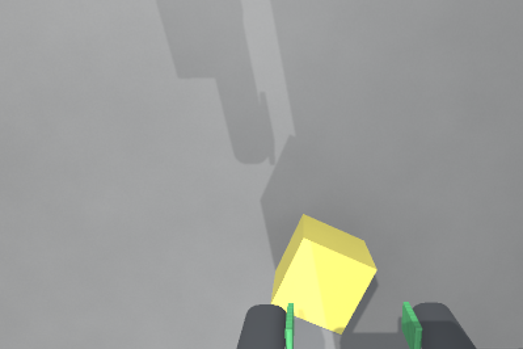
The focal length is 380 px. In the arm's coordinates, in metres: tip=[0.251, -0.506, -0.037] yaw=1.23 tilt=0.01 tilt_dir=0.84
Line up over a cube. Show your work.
Cube: pixel (323, 274)
Where the gripper would land: (343, 295)
Error right in the picture ~ -0.008 m
Error up in the picture ~ 0.009 m
Picture right, in the arm's axes = (cos(yaw), sin(yaw)) = (cos(1.23), sin(1.23)) = (0.334, 0.942)
Picture up, in the arm's axes = (-sin(yaw), cos(yaw)) = (-0.942, 0.334)
Move = error right * picture right + error up * picture up = -0.008 * (0.334, 0.942) + 0.009 * (-0.942, 0.334) = (-0.011, -0.005) m
New position = tip + move = (0.251, -0.506) + (-0.011, -0.005) = (0.240, -0.511) m
Length of the move = sqrt((-0.011)**2 + (-0.005)**2) = 0.012 m
Already lined up (within 0.02 m)? 0.012 < 0.02, so yes
